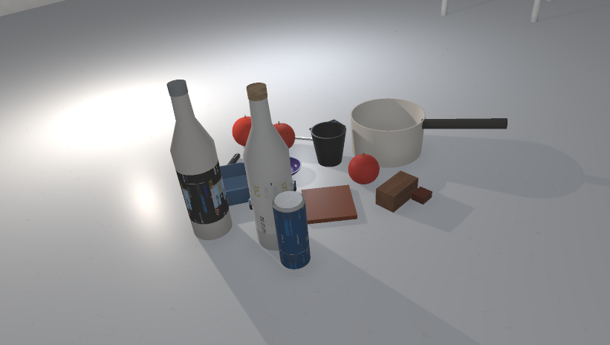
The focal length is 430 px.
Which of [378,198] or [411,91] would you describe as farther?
[411,91]

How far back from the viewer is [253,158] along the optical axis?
67.0 centimetres

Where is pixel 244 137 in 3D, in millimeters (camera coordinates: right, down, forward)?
(-149, -87, 1049)

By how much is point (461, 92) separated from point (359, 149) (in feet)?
1.574

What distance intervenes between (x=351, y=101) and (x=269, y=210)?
0.649 m

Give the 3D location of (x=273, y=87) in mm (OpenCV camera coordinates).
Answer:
(-103, -282, 1408)

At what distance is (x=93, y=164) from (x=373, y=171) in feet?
2.310

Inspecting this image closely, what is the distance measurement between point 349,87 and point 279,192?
74.7 centimetres

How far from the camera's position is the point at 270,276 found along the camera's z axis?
0.720 m

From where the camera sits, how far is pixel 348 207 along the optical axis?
845 millimetres

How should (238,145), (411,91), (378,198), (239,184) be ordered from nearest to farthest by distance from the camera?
(378,198)
(239,184)
(238,145)
(411,91)

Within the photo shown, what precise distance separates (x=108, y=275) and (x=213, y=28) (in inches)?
63.17

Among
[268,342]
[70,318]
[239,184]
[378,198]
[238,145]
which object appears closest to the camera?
[268,342]

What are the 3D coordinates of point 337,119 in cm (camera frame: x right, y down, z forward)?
(9.1, -14.8, 118.2)

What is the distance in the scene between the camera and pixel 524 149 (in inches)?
38.78

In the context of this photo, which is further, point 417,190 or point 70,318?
point 417,190

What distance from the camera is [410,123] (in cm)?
104.7

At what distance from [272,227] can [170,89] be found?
11.17 inches

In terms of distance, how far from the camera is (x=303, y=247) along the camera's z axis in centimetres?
70.5

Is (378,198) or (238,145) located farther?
(238,145)

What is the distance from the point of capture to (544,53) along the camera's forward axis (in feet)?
4.850

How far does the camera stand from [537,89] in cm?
124.3

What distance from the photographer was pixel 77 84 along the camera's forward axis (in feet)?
5.164
